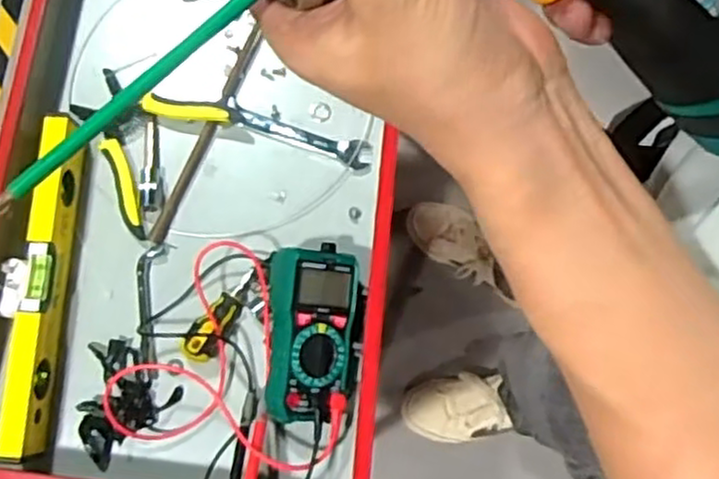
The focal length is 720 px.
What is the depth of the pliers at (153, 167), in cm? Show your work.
Edges: (214, 103), (139, 241)
Actual size across the line of sight ~ 14.9 cm
Size in the image = sqrt((214 - 139)**2 + (241 - 103)**2) = 157 px
Depth = focal length * actual size / size in the image = 720 * 14.9 / 157 = 68.3 cm
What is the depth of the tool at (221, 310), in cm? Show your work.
Edges: (252, 267), (193, 360)
Actual size across the line of sight ~ 9.6 cm
Size in the image = sqrt((252 - 193)**2 + (360 - 267)**2) = 110 px
Depth = focal length * actual size / size in the image = 720 * 9.6 / 110 = 62.8 cm
